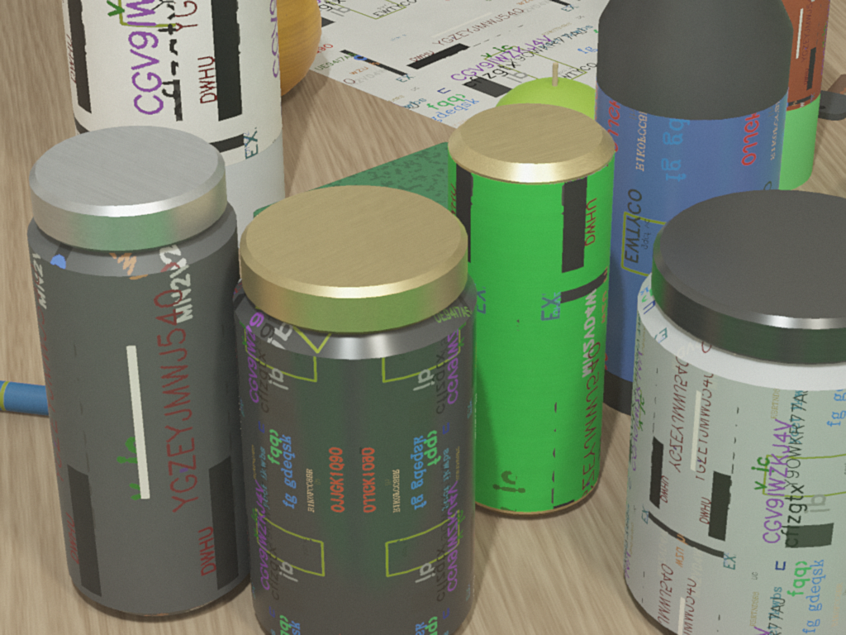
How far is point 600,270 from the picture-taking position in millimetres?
639

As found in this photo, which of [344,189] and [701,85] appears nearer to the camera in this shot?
[344,189]

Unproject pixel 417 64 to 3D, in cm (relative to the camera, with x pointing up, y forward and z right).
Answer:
(12.8, 100.9, -0.3)

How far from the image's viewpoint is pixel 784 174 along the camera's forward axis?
88.1 centimetres

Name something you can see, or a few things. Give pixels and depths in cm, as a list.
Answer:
- can [536, 298]: 63.0 cm

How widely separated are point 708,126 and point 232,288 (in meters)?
0.179

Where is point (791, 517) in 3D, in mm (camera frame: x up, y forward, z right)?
(-58, 578, 107)

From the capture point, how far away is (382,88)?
38.76 inches

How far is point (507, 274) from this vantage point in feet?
2.058

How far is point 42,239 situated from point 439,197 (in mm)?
250

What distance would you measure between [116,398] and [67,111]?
16.01 inches

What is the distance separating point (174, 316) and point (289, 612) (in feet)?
0.327

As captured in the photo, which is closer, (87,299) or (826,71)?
(87,299)

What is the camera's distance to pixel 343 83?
3.247 ft

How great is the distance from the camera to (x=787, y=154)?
876 millimetres

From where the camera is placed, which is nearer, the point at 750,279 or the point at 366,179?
the point at 750,279

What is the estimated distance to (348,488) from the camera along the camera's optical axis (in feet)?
1.877

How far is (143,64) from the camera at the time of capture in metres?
0.792
